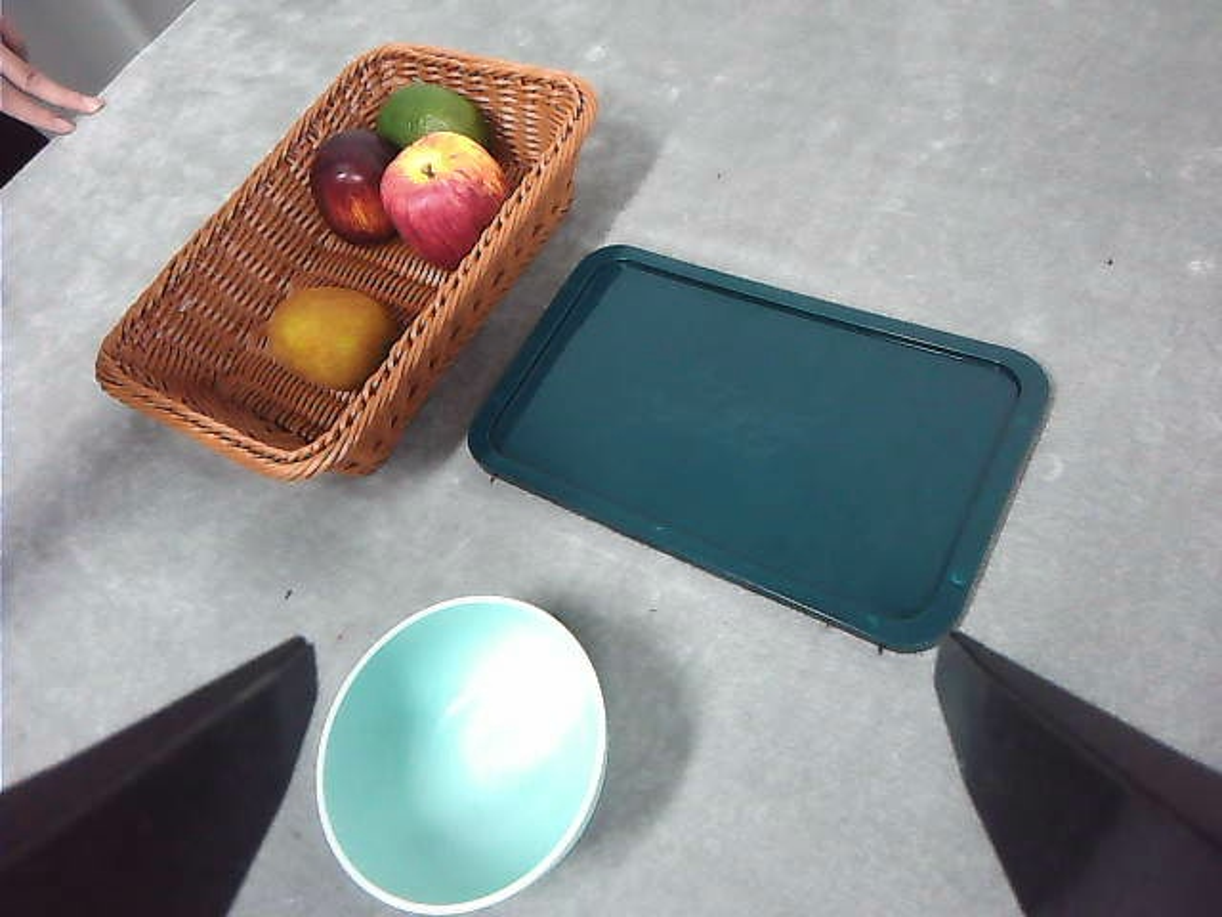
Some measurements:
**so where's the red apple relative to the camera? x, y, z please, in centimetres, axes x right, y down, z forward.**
(-10.1, -14.6, 47.8)

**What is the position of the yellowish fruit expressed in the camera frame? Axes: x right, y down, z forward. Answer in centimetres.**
(-16.6, -6.7, 48.1)

